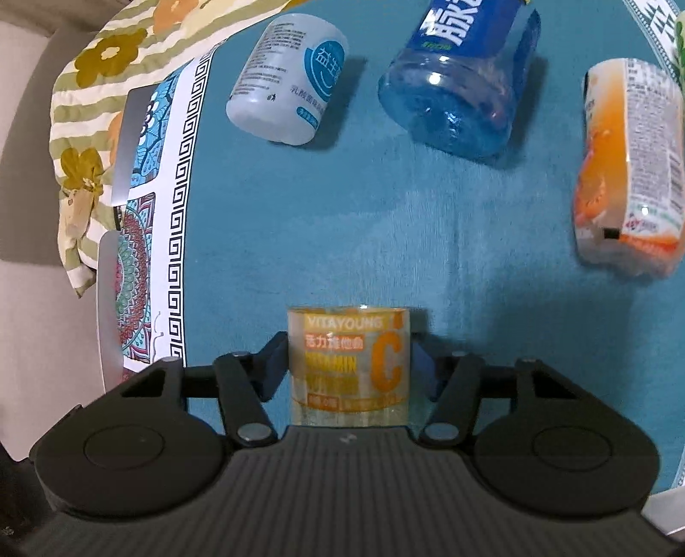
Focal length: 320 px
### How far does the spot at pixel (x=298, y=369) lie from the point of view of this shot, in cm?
The depth is 11.8cm.

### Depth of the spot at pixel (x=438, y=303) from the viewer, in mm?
It's roughly 161mm from the lens.

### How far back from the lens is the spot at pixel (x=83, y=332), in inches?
34.0in, roughly.

